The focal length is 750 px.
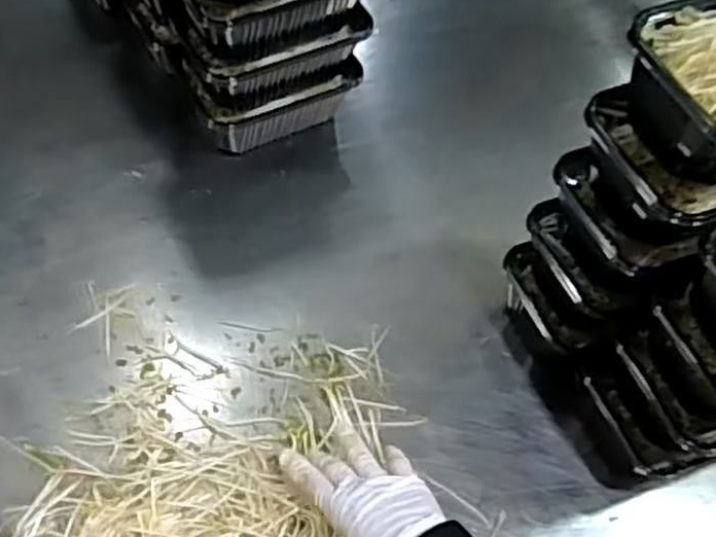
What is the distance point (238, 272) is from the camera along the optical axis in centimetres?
75.1

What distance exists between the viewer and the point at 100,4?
0.908 meters

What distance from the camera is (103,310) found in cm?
69.3

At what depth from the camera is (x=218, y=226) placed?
30.68 inches

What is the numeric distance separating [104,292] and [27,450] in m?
0.171

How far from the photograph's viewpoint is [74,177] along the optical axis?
2.552 feet

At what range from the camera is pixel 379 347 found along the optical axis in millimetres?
724

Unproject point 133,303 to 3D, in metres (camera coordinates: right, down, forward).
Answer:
(-0.218, 0.037, 0.703)

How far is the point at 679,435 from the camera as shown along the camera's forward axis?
1.934ft

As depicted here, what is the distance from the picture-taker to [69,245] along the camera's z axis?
73.2 cm

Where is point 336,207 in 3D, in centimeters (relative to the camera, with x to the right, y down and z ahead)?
(-2.8, -5.8, 80.7)

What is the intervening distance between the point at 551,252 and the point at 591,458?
19.5cm

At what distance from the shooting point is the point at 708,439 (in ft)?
1.983

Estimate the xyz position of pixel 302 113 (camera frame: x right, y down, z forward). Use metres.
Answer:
(-0.066, -0.158, 0.838)

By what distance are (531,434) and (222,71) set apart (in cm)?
44.5

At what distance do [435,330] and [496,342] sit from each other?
0.196 feet
